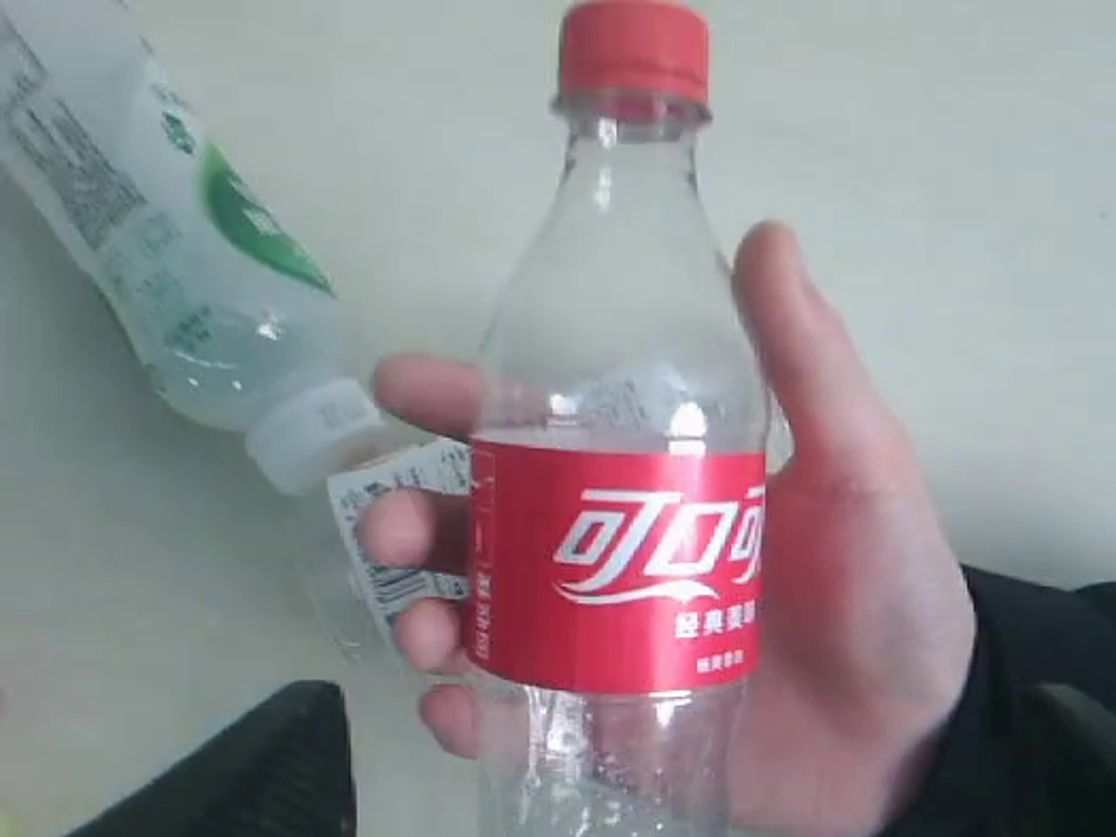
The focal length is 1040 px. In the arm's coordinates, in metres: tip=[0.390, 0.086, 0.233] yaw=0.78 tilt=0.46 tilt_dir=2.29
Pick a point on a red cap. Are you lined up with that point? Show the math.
Red cap: pixel (621, 43)
Where the gripper would land: (668, 702)
Offset right in the image ~ -0.010 m
Offset up in the image ~ 0.110 m
Image right, in the arm's axes = (cos(yaw), sin(yaw)) = (cos(0.78), sin(0.78)) = (0.711, 0.703)
Image up, in the arm's axes = (-sin(yaw), cos(yaw)) = (-0.703, 0.711)
Move = offset right * image right + offset up * image up = -0.010 * (0.711, 0.703) + 0.110 * (-0.703, 0.711) = (-0.084, 0.071) m
Goal = tip + move = (0.390, 0.086) + (-0.084, 0.071) = (0.306, 0.157) m
Length of the move = sqrt((-0.084)**2 + 0.071**2) = 0.110 m
Lined up (within 0.02 m)? 0.110 >= 0.02, so no
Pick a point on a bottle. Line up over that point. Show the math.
Bottle: pixel (617, 519)
Where the gripper would land: (668, 702)
Offset right in the image ~ -0.009 m
Offset up in the image ~ 0.030 m
Image right, in the arm's axes = (cos(yaw), sin(yaw)) = (cos(0.78), sin(0.78)) = (0.711, 0.703)
Image up, in the arm's axes = (-sin(yaw), cos(yaw)) = (-0.703, 0.711)
Move = offset right * image right + offset up * image up = -0.009 * (0.711, 0.703) + 0.030 * (-0.703, 0.711) = (-0.027, 0.015) m
Goal = tip + move = (0.390, 0.086) + (-0.027, 0.015) = (0.363, 0.101) m
Length of the move = sqrt((-0.027)**2 + 0.015**2) = 0.031 m
Lined up before moving (within 0.02 m)? 0.031 >= 0.02, so no
